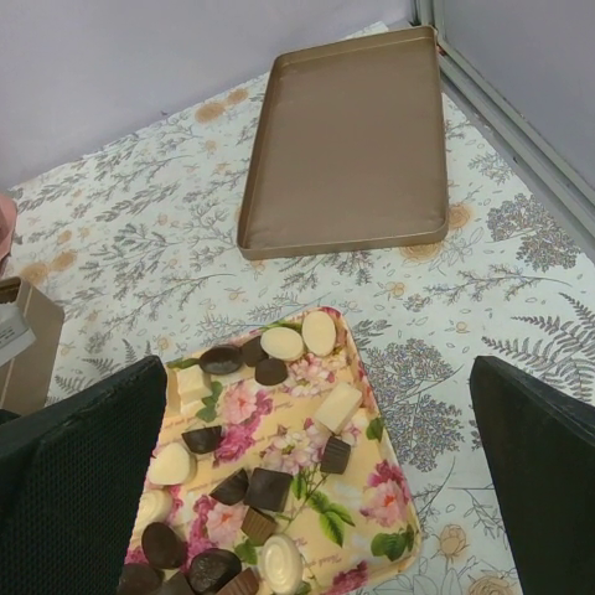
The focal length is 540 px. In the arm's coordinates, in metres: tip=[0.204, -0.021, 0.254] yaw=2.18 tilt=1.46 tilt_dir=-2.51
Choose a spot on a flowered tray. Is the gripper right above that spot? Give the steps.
Flowered tray: at (348, 520)
Spot straight below the gripper: (412, 531)
Offset right in the image ≈ -0.043 m
Offset up in the image ≈ 0.012 m
Image right, in the arm's axes = (cos(yaw), sin(yaw)) = (cos(2.18), sin(2.18)) = (-0.572, 0.820)
Image up, in the arm's axes = (-sin(yaw), cos(yaw)) = (-0.820, -0.572)
Move = offset right × image right + offset up × image up = -0.043 × (-0.572, 0.820) + 0.012 × (-0.820, -0.572) = (0.015, -0.042) m
Target = tip + move = (0.204, -0.021) + (0.015, -0.042) = (0.219, -0.063) m
Length of the move = √(0.015² + (-0.042)²) = 0.045 m
Lined up (within 0.02 m)? 0.045 ≥ 0.02, so no
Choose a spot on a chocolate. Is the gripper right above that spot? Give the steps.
Chocolate: at (272, 482)
Spot straight below the gripper: (412, 531)
Offset right in the image ≈ -0.095 m
Offset up in the image ≈ 0.036 m
Image right, in the arm's axes = (cos(yaw), sin(yaw)) = (cos(2.18), sin(2.18)) = (-0.572, 0.820)
Image up, in the arm's axes = (-sin(yaw), cos(yaw)) = (-0.820, -0.572)
Move = offset right × image right + offset up × image up = -0.095 × (-0.572, 0.820) + 0.036 × (-0.820, -0.572) = (0.025, -0.098) m
Target = tip + move = (0.204, -0.021) + (0.025, -0.098) = (0.229, -0.119) m
Length of the move = √(0.025² + (-0.098)²) = 0.101 m
Lined up (within 0.02 m)? 0.101 ≥ 0.02, so no
